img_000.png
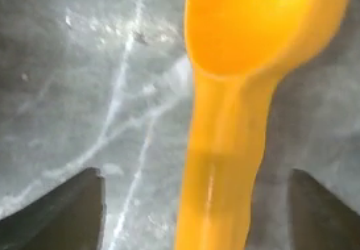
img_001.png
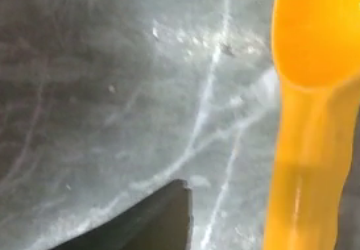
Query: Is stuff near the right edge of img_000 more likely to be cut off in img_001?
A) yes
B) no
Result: A)
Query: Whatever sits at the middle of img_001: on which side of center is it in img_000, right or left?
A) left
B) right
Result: A)
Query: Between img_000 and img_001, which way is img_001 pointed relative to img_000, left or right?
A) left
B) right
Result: A)
